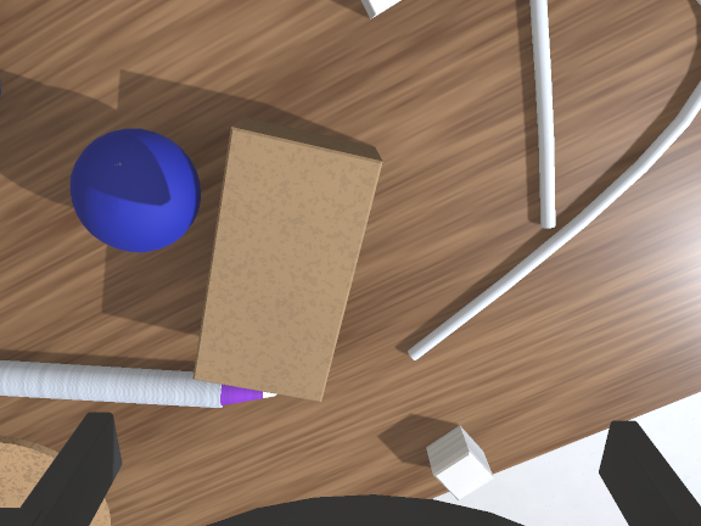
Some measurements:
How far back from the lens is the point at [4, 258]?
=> 0.218 m
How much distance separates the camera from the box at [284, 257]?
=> 0.188 m
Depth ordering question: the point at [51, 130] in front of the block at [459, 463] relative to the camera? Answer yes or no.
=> Yes
